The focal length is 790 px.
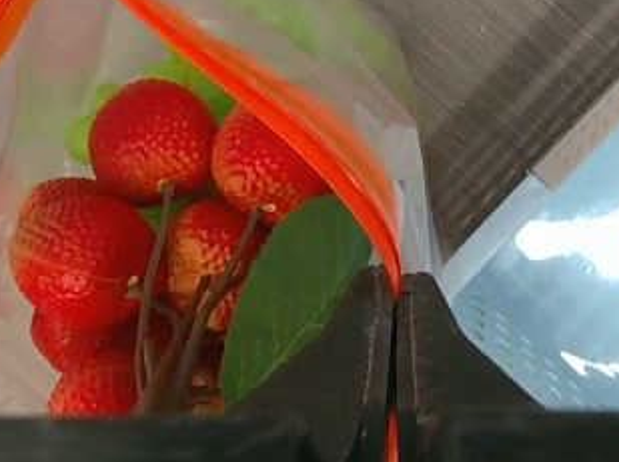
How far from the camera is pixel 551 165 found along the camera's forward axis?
0.871ft

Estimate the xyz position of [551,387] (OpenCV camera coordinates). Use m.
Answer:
(0.111, 0.072, 0.354)

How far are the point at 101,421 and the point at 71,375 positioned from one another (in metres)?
0.186

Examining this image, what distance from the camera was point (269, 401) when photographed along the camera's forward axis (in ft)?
0.282

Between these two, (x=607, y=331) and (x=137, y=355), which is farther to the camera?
(x=607, y=331)

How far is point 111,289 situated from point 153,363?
0.90 inches

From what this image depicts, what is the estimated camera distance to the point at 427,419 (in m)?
0.077

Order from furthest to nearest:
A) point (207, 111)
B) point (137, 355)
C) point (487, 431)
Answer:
point (207, 111)
point (137, 355)
point (487, 431)

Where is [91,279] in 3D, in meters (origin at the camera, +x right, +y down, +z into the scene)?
(-0.055, 0.012, 0.210)

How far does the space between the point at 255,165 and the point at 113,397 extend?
6.8 cm

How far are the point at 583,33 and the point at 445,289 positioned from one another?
0.461 ft

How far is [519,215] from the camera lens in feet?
0.886

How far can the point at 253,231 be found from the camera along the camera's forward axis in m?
0.215

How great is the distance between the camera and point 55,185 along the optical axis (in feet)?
0.733

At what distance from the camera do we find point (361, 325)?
0.111m

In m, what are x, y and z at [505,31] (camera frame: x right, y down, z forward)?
(0.087, -0.089, 0.339)

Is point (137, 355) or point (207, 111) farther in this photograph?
point (207, 111)

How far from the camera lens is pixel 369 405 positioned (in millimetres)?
84

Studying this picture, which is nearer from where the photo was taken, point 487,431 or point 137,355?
point 487,431

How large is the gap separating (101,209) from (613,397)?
0.845 feet

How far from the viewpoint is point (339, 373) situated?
9.3cm

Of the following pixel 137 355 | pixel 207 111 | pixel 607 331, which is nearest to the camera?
pixel 137 355

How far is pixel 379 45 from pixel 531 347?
0.154 metres
